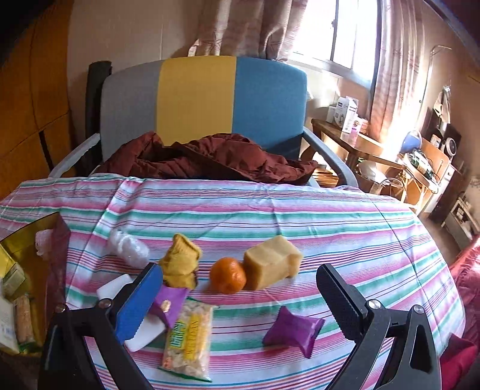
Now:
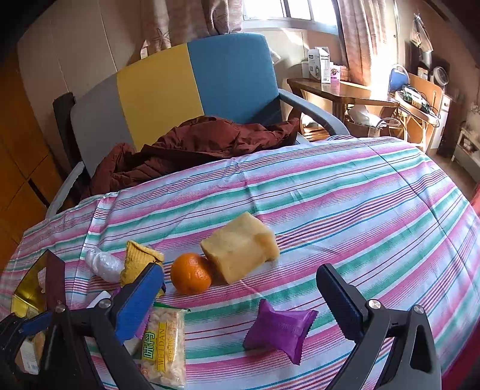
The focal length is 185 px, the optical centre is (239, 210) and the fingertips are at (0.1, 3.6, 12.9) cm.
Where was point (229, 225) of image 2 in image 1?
[268, 242]
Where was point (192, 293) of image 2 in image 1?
[226, 292]
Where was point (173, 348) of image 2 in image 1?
[204, 338]
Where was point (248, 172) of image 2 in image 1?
[275, 200]
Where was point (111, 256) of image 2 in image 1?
[138, 241]
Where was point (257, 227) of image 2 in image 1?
[291, 248]
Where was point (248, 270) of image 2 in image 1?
[273, 281]
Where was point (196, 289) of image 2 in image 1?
[234, 289]
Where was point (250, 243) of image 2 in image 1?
[285, 260]
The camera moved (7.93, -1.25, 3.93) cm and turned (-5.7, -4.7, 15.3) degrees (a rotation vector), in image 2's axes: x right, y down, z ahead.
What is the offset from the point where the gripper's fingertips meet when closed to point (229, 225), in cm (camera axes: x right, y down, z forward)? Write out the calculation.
Match in image 1: (268, 242)
Lens distortion: small
Without the rotation = (268, 242) rotated by (5.7, 4.7, -15.3) degrees = (288, 213)
Shift in x = 288 - 229 = 59 px
Pixels from centre = 288 - 239 = 49 px
Depth = (focal length * move right - pixels from centre * move ahead) / shift = (185 * 7.93 - 49 * 3.93) / 59 = (1467.05 - 192.57) / 59 = 1274.48 / 59 = 21.6 cm
Right of the camera = (x - centre x) * depth / focal length = (229 - 239) * 21.6 / 185 = -1.2 cm
Down from the camera = (y - centre y) * depth / focal length = (225 - 210) * 21.6 / 185 = 1.8 cm
From the fingertips = (right, down, depth) - fingertips = (-1.2, 1.8, 21.6) - (0.1, 3.6, 12.9) = (-1.3, -1.8, 8.7) cm
Between the fingers? no
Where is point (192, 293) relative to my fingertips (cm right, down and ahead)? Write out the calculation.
Match in image 1: (226, 292)
Lens distortion: too large to triangulate
Depth by eye: about 18.7 cm
Right of the camera: about -5.2 cm
Down from the camera: about 9.3 cm
From the fingertips = (right, down, depth) - fingertips = (-5.2, 9.3, 18.7) - (0.1, 3.6, 12.9) = (-5.3, 5.7, 5.8) cm
Between the fingers? no
